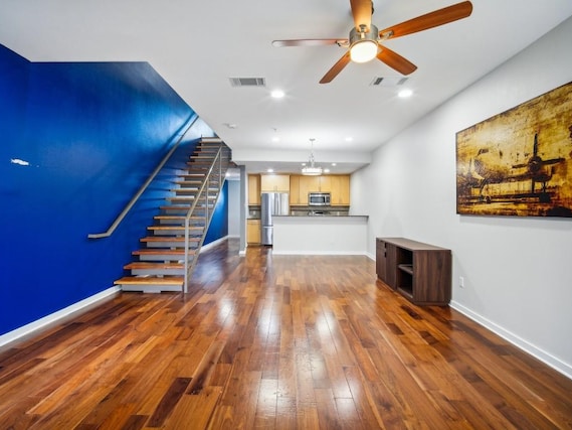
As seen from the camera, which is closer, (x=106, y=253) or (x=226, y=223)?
(x=106, y=253)

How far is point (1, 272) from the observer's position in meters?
2.29

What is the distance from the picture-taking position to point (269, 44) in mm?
2292

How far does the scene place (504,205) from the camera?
2549 mm

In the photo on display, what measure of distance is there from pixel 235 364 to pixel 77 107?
11.0ft

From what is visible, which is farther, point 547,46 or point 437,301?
point 437,301

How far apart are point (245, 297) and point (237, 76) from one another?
271 cm

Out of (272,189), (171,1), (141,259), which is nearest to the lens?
(171,1)

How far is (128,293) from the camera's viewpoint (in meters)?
3.83

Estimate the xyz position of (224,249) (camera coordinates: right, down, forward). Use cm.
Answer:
(-188, 105, 817)

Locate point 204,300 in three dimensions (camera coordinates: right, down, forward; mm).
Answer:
(-1072, 1123, 3508)

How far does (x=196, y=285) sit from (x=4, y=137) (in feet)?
9.22

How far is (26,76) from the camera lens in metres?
2.50

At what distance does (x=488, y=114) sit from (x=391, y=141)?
2553mm

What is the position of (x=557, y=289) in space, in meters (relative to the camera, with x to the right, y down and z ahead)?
(2.05, 0.56, 2.07)

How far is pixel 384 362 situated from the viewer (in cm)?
211

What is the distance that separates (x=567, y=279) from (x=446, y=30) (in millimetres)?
2066

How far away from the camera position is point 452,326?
2769 millimetres

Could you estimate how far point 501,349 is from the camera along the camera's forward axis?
2.32 meters

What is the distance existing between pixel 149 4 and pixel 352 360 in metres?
2.98

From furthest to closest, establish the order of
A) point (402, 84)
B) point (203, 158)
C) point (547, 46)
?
1. point (203, 158)
2. point (402, 84)
3. point (547, 46)

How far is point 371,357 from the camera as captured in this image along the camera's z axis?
217 cm

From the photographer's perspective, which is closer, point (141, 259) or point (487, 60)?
point (487, 60)
